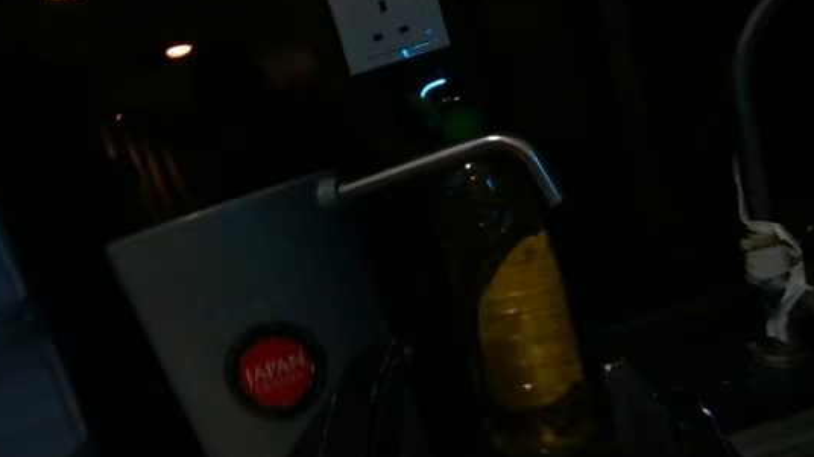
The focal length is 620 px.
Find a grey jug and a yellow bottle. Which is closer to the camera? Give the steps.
Grey jug: at (242, 348), depth ≈ 30.8 cm
Yellow bottle: at (520, 327), depth ≈ 45.2 cm
Compare the depths: 30.8 < 45.2
Closer to the camera: grey jug
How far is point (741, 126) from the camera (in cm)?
44.1
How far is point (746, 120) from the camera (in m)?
0.439
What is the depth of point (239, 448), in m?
0.325
